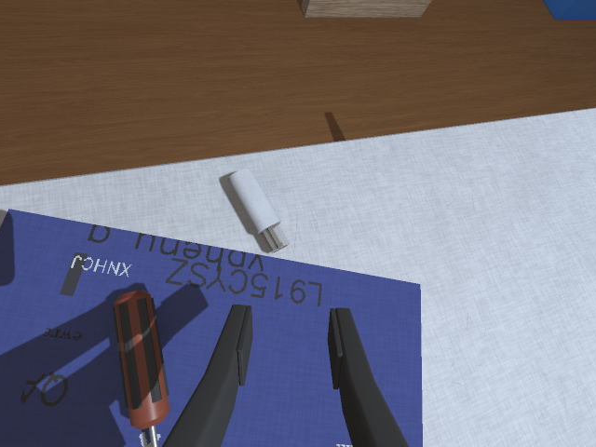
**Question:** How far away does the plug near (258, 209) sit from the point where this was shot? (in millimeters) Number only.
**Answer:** 192

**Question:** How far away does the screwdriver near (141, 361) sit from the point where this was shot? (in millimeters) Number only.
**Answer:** 147

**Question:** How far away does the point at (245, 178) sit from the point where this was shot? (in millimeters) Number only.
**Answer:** 196

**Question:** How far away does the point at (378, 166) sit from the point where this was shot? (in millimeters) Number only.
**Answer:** 244

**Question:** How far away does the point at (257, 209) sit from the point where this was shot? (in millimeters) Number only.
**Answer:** 192

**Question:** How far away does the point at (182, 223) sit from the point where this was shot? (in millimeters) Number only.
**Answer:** 191

